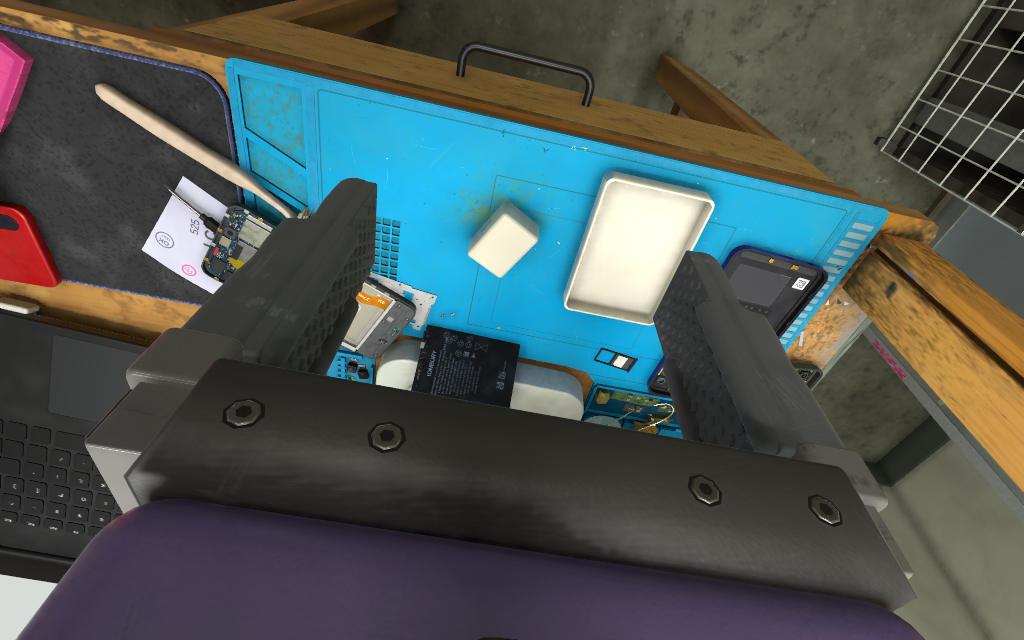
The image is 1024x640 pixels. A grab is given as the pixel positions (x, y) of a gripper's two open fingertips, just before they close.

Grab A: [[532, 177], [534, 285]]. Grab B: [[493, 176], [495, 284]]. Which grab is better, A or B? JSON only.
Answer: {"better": "B", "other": "slips"}

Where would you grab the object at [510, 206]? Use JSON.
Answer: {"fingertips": [[474, 211], [531, 255]]}

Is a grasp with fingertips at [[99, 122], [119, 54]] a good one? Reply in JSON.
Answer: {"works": false, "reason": "off_balance"}

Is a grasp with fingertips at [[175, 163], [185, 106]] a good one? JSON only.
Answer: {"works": true}

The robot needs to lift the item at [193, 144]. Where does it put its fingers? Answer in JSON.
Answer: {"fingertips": [[197, 169], [212, 132]]}

